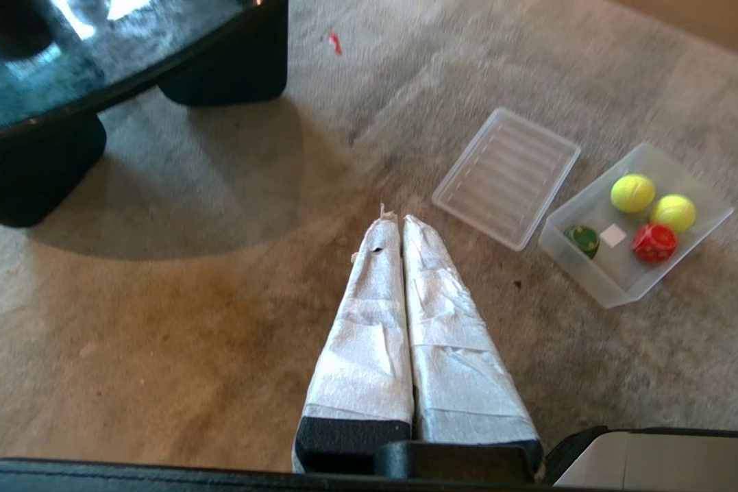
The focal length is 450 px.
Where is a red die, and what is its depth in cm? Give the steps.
Pixel: (656, 244)
Opposite edges: (646, 261), (663, 225)
Span in pixels = √((663 - 646)² + (261 - 225)²) = 40 px
Actual span ≈ 6.3 cm
Depth = focal length × actual span / span in pixels = 450 × 6.3 / 40 = 70.9 cm
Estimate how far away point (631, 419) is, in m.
0.652
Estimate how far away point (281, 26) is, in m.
0.758
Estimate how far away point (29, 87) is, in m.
0.349
